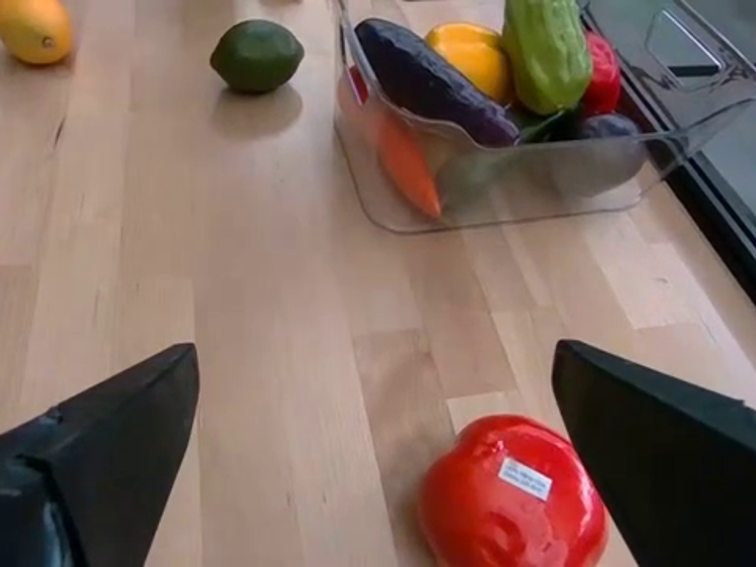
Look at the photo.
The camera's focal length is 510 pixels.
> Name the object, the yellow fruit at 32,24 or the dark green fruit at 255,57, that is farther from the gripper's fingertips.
yellow fruit
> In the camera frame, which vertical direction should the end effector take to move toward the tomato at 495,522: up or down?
down
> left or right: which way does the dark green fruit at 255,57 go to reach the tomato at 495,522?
right
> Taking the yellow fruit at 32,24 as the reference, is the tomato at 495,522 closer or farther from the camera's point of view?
closer
